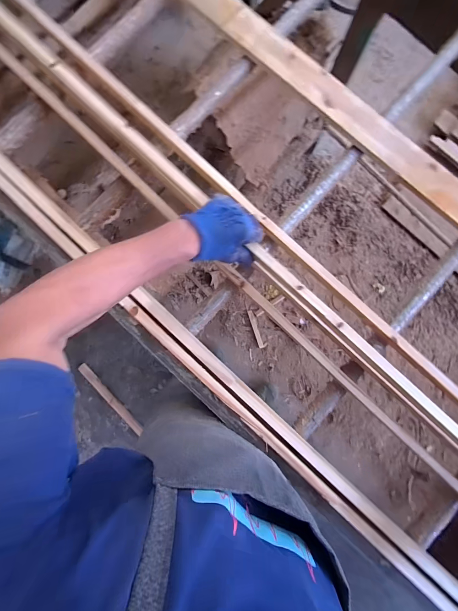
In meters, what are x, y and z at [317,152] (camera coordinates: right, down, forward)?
(0.491, -0.851, 1.644)

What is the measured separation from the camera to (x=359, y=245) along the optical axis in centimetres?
152.6

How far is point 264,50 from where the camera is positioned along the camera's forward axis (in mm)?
626

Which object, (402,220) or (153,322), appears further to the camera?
(402,220)

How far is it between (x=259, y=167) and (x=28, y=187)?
2.867 ft

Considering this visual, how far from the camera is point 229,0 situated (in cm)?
62.6

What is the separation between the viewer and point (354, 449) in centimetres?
144.8

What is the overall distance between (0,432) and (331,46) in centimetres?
137.8

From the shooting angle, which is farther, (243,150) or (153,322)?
(243,150)

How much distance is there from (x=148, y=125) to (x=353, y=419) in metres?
1.464

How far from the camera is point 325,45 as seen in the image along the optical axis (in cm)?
100.7

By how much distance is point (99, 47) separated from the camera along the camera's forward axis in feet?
2.068

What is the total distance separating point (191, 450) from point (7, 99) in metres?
0.905

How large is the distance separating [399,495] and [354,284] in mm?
1065

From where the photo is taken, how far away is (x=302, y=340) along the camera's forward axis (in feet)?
1.852

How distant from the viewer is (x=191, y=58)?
5.277ft

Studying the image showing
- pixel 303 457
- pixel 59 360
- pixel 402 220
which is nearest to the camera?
pixel 59 360

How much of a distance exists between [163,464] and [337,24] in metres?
1.360

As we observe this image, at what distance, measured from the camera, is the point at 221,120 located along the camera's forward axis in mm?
919

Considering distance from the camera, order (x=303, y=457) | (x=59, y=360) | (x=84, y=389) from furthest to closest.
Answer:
1. (x=84, y=389)
2. (x=303, y=457)
3. (x=59, y=360)

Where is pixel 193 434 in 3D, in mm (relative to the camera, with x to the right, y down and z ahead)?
(-52, 190, 434)

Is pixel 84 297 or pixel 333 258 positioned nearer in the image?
pixel 84 297

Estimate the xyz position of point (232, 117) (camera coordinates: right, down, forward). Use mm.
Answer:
(12, -595, 934)
